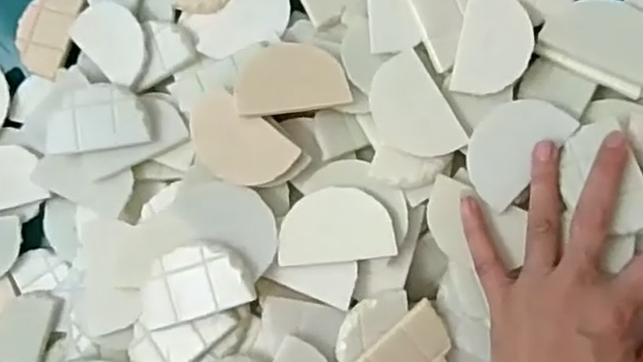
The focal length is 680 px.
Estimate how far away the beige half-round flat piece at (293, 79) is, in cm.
42.0
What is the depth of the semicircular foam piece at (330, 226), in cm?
40.4
